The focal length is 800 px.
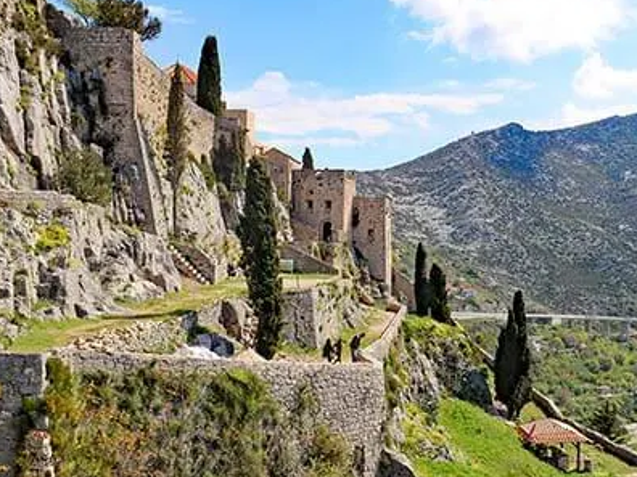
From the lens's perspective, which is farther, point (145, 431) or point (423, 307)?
point (423, 307)

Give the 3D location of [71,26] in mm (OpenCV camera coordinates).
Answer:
(-10189, -8788, 35051)

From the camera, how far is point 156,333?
2185cm

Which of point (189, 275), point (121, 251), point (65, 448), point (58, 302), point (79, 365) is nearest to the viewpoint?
point (65, 448)

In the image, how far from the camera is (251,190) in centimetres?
2716

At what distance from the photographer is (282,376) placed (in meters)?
18.2

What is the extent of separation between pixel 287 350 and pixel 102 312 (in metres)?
7.00

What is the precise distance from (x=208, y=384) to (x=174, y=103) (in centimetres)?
2459

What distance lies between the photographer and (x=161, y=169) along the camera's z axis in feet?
121

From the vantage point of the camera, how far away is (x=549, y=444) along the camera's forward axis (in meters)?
30.6

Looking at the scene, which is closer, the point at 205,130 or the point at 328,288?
the point at 328,288

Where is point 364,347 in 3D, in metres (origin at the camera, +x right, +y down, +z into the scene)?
(1.72, 4.05, 29.26)

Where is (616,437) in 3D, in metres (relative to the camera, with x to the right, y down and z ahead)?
(18.43, 12.34, 47.44)

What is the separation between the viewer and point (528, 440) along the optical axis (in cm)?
3092

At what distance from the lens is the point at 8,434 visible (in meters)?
11.5

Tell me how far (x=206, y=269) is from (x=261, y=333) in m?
10.6

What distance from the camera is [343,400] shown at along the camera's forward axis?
19.8 metres

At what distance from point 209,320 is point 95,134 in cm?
1295

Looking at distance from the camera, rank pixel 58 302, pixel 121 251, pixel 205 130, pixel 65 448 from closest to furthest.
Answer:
pixel 65 448 < pixel 58 302 < pixel 121 251 < pixel 205 130

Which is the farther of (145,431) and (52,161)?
(52,161)

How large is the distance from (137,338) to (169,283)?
30.9ft

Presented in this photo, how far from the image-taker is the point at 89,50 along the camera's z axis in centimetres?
3499

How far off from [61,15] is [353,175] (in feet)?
76.3
